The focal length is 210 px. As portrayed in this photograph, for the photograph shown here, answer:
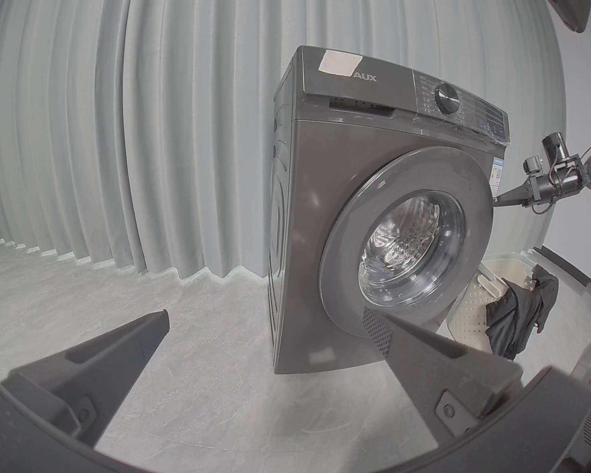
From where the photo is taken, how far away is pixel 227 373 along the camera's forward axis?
0.599 meters

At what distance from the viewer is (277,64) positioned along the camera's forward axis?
2.146 ft

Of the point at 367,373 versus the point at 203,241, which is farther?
the point at 203,241

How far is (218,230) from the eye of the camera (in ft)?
2.925

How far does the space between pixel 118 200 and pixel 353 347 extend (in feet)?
3.776

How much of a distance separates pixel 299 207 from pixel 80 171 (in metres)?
1.124

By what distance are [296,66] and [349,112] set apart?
11.4 centimetres

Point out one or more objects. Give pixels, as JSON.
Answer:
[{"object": "machine", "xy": [389, 223]}]

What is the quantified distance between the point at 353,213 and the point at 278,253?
0.223 metres

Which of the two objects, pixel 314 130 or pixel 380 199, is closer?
pixel 314 130

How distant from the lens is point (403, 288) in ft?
1.818

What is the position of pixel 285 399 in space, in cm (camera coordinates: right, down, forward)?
(-1.3, 49.8, 55.3)

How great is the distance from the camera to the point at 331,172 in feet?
1.124

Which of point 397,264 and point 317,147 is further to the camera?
point 397,264

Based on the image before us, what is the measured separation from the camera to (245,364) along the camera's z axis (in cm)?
63.9

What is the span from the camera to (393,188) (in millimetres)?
350

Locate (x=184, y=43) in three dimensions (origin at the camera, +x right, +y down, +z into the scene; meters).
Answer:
(-0.424, -0.780, 0.540)

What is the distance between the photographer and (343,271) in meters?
0.408
